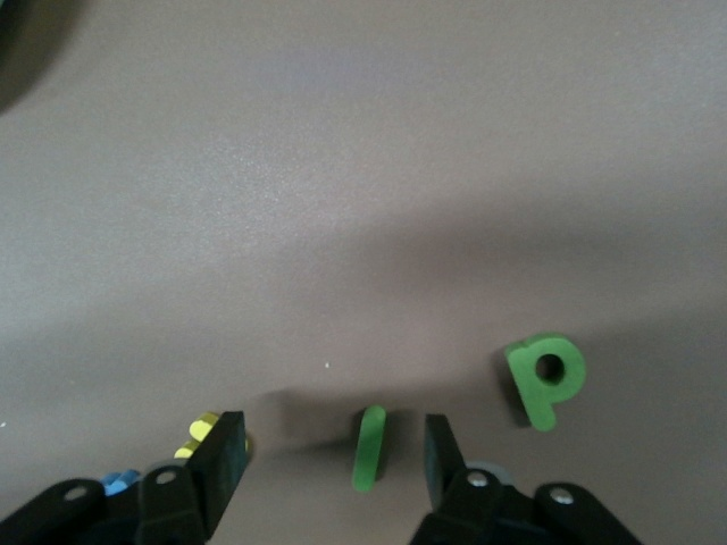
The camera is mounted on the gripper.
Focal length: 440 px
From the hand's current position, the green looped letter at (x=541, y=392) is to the right.
